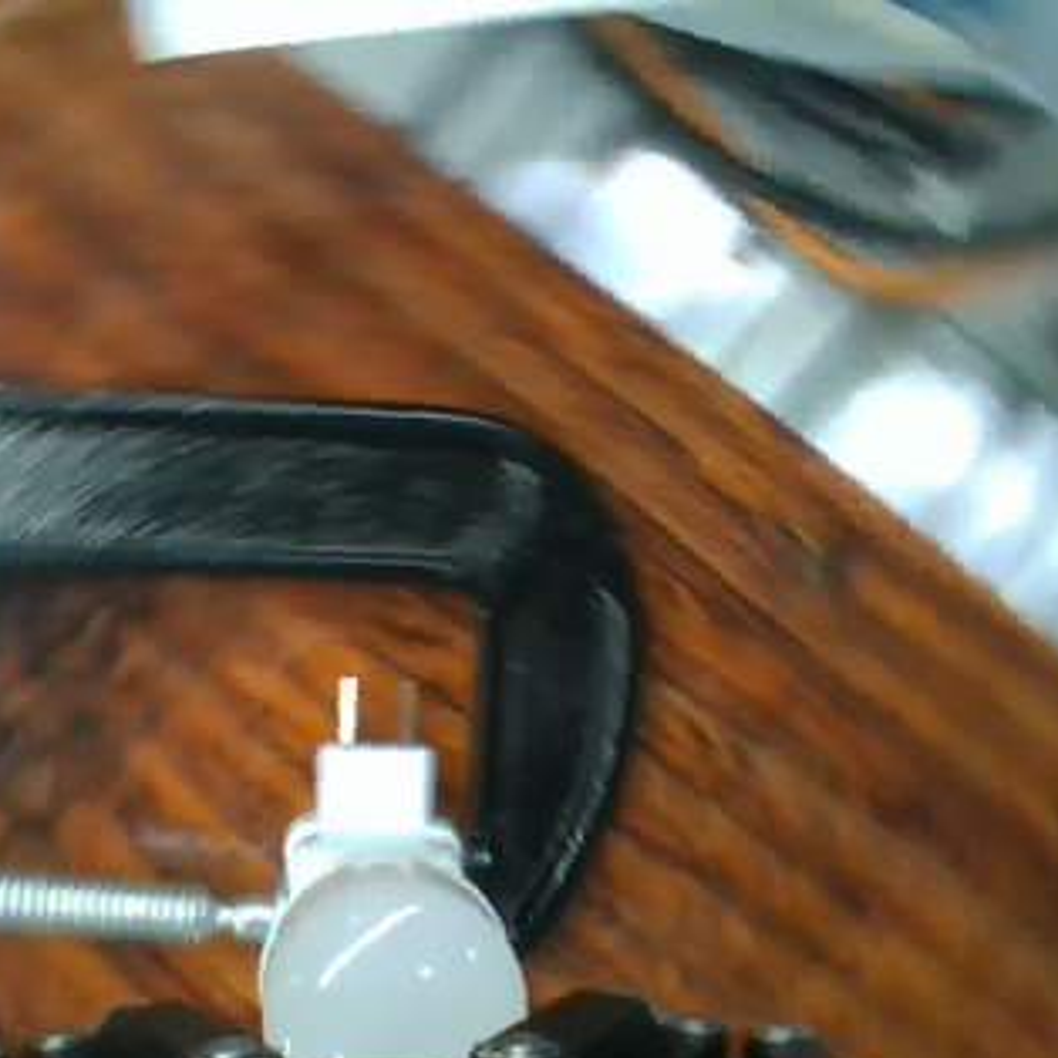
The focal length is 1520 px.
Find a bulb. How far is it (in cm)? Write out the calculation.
Location: (392, 978)
Opposite edges: (263, 970), (515, 964)
Span in pixels = sqrt((515 - 263)^2 + (970 - 964)^2) = 252 px
Real span ≈ 4.8 cm
Distance from the camera = focal length * real span / span in pixels = 1520 * 4.8 / 252 = 29.0 cm
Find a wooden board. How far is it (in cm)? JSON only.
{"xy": [924, 870], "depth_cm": 38.9}
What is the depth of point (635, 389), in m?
0.39
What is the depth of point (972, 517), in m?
0.39
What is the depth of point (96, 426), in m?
0.37
